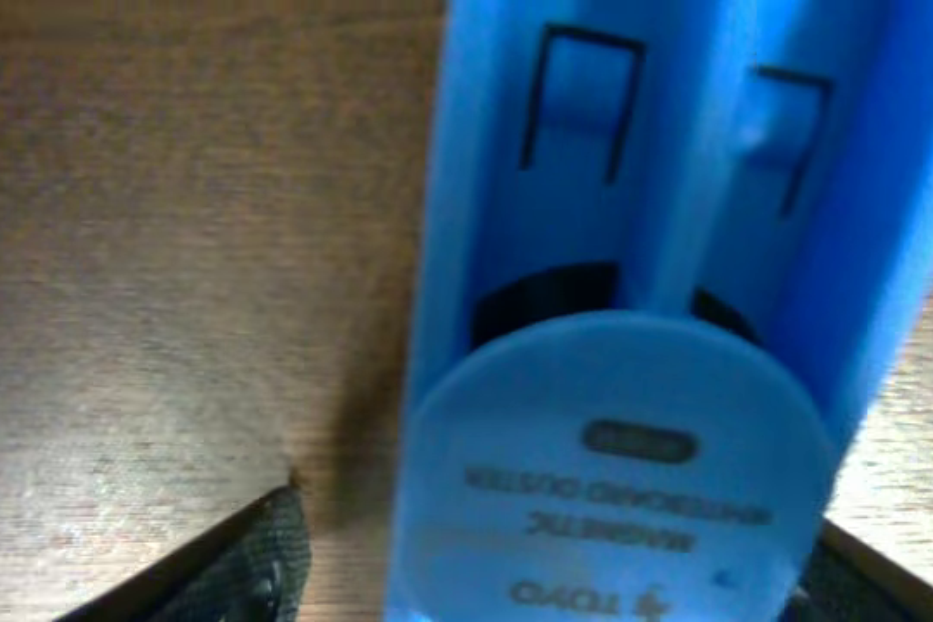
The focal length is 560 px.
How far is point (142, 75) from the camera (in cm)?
7.3
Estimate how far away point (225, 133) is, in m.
0.076
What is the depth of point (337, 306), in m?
0.085
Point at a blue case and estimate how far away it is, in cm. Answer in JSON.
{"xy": [705, 156], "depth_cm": 5.6}
